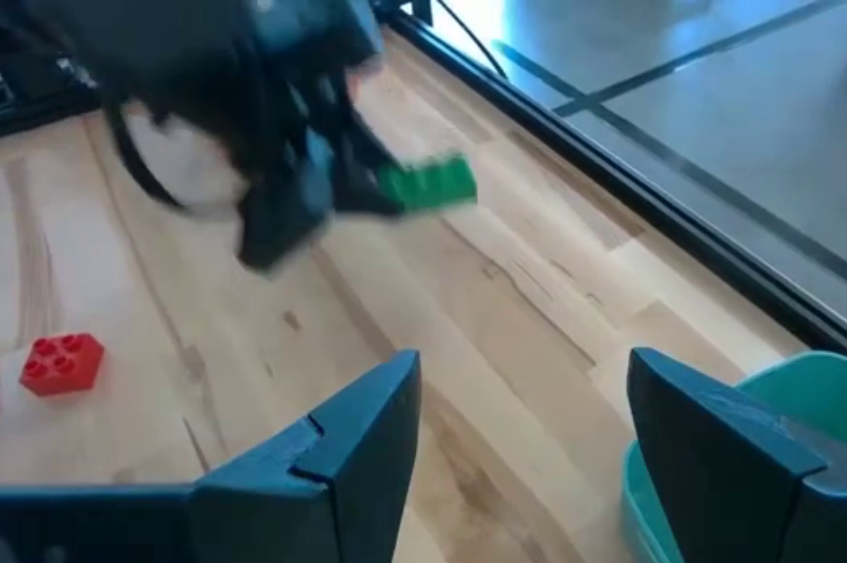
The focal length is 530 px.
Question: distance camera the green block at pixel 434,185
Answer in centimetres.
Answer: 35.4 cm.

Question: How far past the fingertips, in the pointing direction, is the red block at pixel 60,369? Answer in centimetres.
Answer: 18.5 cm.

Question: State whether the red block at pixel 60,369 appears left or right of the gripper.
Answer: Left.

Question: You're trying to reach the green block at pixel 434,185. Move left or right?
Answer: Left.

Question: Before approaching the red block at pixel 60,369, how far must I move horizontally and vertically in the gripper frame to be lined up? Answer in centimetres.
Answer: Left: 27.2 cm and down: 10.3 cm.

